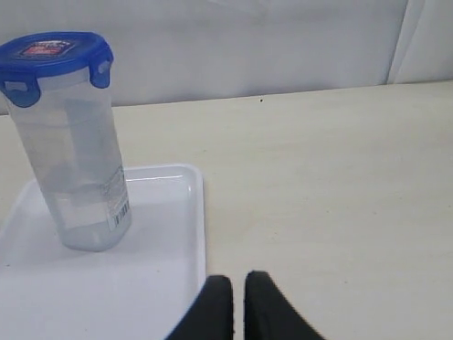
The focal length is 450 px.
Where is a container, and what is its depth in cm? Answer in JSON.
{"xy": [51, 75], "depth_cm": 30.5}
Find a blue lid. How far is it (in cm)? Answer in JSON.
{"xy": [26, 58], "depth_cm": 31.0}
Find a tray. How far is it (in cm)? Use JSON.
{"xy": [45, 306], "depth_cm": 36.7}
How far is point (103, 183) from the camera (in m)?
0.381
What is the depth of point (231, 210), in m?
0.462
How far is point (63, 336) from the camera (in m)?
0.342
